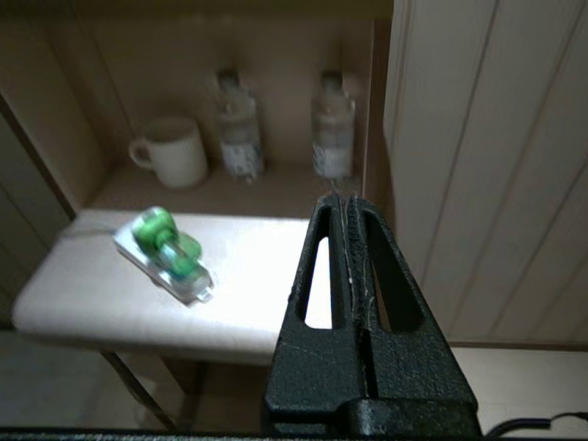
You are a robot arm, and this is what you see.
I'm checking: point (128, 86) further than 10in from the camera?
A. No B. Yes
B.

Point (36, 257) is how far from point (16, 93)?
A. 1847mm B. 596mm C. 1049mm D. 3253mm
B.

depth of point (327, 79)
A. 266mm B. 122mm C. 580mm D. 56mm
C.

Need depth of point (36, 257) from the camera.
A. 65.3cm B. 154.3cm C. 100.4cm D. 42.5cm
C.

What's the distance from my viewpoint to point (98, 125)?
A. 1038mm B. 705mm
B.

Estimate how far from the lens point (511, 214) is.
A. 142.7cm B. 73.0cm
B.

